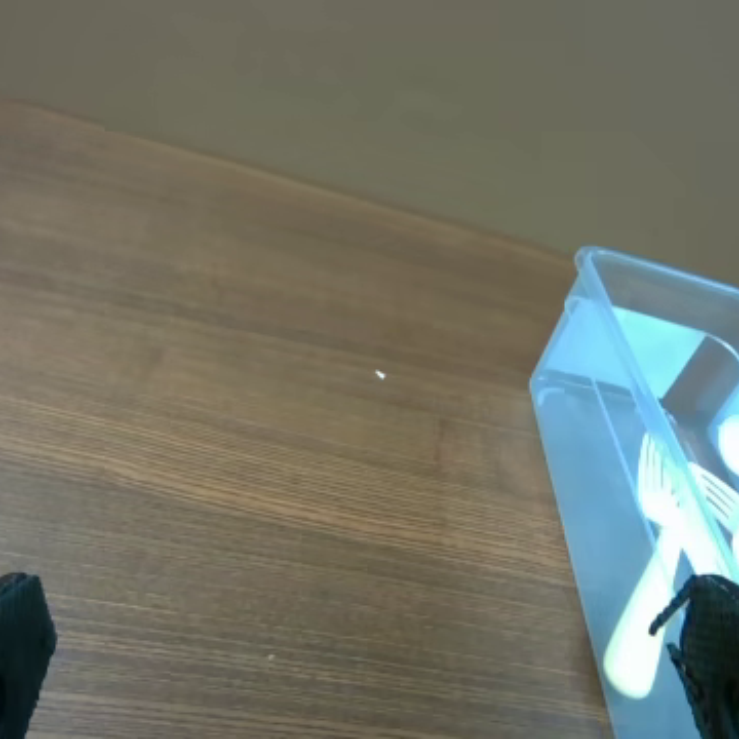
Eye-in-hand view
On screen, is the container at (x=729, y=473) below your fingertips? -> No.
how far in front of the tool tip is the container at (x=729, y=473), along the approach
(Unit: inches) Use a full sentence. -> In the pointing direction, the distance still to close between the jaws and the container at (x=729, y=473) is 11.3 inches.
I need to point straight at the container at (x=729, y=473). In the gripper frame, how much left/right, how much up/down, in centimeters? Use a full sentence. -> In the end effector's frame, pointing the fingers straight at the container at (x=729, y=473) calls for a shift of 23.4 centimeters right and 17.6 centimeters down.
